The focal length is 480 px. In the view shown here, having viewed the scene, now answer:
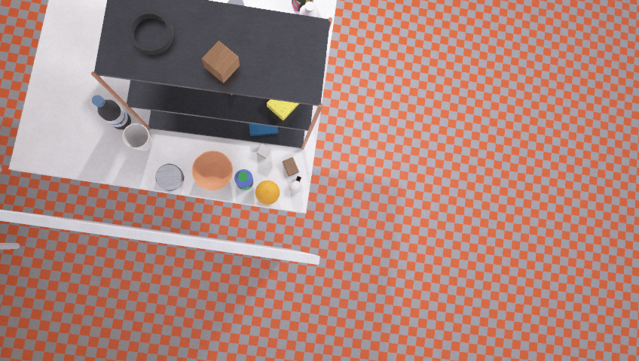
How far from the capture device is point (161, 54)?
1085 millimetres

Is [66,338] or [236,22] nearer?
[236,22]

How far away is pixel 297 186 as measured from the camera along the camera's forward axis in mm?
1568

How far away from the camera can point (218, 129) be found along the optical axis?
1.589 m

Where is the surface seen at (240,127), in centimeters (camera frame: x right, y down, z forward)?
(-26.0, -17.6, 159.9)

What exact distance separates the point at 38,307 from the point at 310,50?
6.395 ft

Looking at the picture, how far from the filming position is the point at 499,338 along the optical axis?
8.208ft

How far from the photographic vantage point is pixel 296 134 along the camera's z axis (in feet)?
5.307

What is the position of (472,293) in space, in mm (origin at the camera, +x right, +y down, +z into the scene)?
(793, 589, 2515)

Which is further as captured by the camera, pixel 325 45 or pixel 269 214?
pixel 269 214

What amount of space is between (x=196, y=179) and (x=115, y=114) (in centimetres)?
30.4

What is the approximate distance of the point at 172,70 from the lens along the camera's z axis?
1084 millimetres

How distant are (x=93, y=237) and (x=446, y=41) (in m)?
2.106

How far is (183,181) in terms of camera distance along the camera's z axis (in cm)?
155.9

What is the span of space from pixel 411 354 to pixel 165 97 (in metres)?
1.801

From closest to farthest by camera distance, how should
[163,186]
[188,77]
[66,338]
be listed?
[188,77] < [163,186] < [66,338]

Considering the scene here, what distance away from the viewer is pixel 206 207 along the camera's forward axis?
241.5 cm
